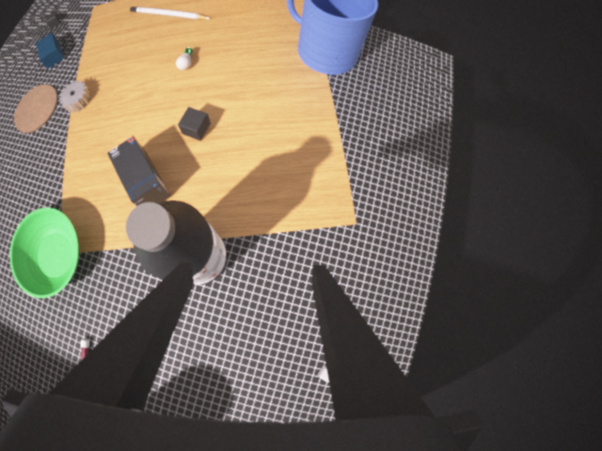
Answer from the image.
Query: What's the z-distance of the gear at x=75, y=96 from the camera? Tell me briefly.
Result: It's about 37.5 cm away.
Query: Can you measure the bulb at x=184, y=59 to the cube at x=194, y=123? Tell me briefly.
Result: They're about 11.0 cm apart.
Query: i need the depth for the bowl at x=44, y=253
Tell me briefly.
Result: It's about 34.6 cm away.
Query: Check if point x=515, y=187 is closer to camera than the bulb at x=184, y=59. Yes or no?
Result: no
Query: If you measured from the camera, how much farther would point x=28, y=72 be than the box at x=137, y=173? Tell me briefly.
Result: I'd say 6.4 cm.
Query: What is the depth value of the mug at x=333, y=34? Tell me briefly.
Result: The mug at x=333, y=34 sits about 35.9 cm away.
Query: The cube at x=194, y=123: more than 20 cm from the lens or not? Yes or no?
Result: yes
